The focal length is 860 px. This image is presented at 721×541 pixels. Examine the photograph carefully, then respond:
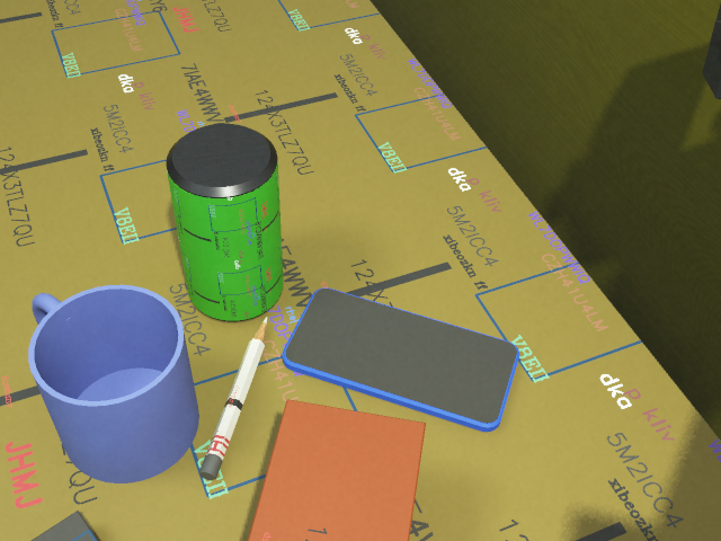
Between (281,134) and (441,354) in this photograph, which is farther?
(281,134)

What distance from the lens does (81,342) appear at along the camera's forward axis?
19.98 inches

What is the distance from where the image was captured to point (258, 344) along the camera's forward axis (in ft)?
1.820

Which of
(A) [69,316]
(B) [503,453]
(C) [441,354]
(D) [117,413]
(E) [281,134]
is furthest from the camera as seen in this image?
(E) [281,134]

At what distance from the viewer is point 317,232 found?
63.8cm

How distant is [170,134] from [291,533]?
1.325ft

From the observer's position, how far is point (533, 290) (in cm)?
60.8

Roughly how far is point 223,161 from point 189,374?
126 millimetres

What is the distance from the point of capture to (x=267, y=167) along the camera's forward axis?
19.81 inches

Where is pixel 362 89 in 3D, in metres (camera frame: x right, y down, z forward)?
(0.002, -0.160, 0.759)

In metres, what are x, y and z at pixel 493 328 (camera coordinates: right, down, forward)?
(0.091, 0.040, 0.584)

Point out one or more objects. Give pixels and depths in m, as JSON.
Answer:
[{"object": "phone", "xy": [403, 358], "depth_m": 0.553}, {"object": "can", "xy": [228, 220], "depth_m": 0.504}, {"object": "mug", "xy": [109, 364], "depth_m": 0.536}, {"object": "pencil", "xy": [233, 406], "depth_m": 0.523}]

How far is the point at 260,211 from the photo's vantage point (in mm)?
512

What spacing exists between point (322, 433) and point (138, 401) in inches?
3.83

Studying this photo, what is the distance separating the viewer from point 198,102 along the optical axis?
73.9 cm

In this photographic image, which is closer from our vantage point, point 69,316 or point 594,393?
point 69,316

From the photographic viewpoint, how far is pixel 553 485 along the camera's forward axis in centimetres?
50.6

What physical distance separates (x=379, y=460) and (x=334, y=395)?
114 millimetres
